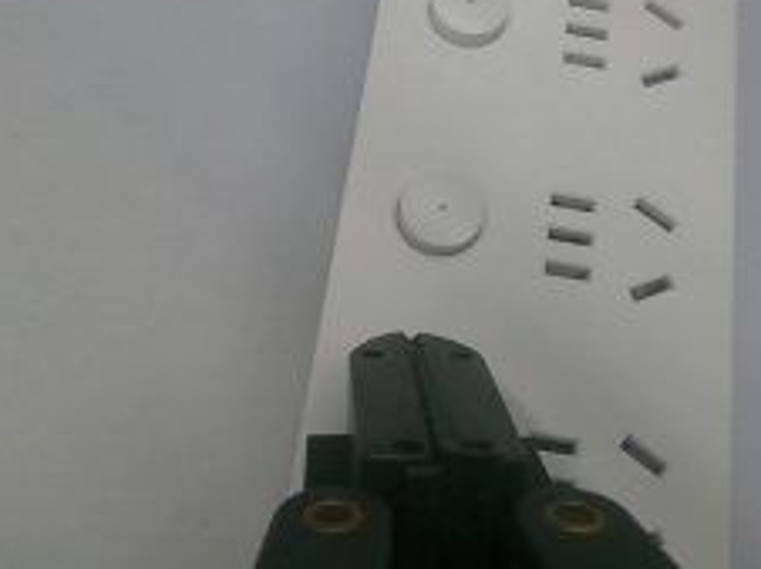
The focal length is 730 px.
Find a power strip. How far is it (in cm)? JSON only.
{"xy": [537, 240], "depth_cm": 12.0}
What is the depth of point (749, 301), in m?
0.15
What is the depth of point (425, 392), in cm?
8.4
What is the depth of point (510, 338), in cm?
11.5
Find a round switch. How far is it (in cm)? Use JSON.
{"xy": [466, 1], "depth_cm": 13.1}
